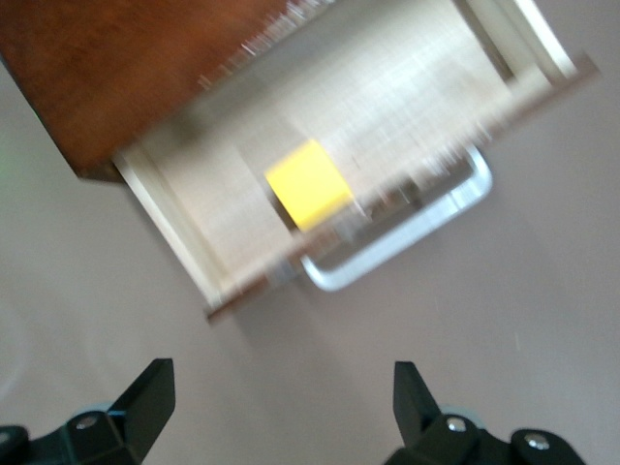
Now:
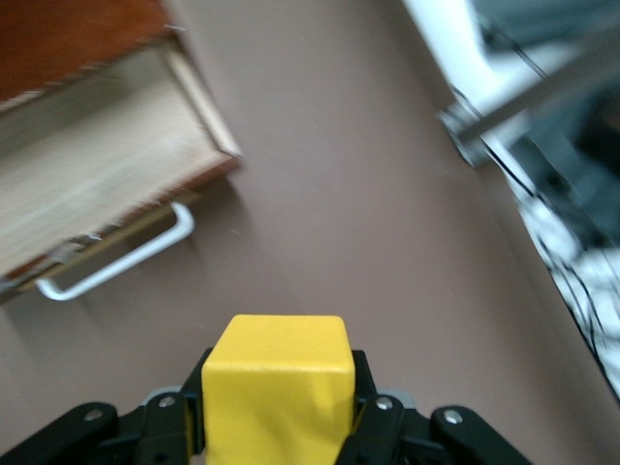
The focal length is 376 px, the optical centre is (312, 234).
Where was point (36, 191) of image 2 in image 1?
[281, 147]
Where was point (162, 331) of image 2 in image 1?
[389, 312]
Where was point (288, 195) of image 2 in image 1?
[542, 137]
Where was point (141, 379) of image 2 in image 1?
[368, 366]
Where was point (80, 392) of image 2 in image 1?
[302, 379]
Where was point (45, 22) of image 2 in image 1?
out of view
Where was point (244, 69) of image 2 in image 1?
out of view
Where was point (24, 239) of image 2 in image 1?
[272, 208]
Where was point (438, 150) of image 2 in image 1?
out of view
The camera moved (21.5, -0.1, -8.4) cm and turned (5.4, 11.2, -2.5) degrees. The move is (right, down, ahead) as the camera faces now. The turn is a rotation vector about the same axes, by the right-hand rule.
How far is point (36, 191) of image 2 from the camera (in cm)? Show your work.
Same point in image 1: (281, 147)
Lens distortion: small
Corrected for the turn = (281, 147) rotated by (-5.4, -11.2, 2.5) degrees = (209, 178)
Shift in x = 209 − 36 = 173 px
Pixels from centre = 209 − 312 = -103 px
Depth = (focal length × move right − pixels from centre × move ahead) ÷ shift = (376 × 21.5 − (-103) × (-8.4)) ÷ 173 = (8084 − 865.2) ÷ 173 = 7218.8 ÷ 173 = 41.7 cm
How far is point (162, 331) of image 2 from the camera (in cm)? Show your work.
Same point in image 1: (389, 312)
Lens distortion: small
Corrected for the turn = (389, 312) rotated by (-5.4, -11.2, 2.5) degrees = (311, 350)
Shift in x = 311 − 162 = 149 px
Pixels from centre = 311 − 312 = -1 px
Depth = (focal length × move right − pixels from centre × move ahead) ÷ shift = (376 × 21.5 − (-1) × (-8.4)) ÷ 149 = (8084 − 8.4) ÷ 149 = 8075.6 ÷ 149 = 54.2 cm
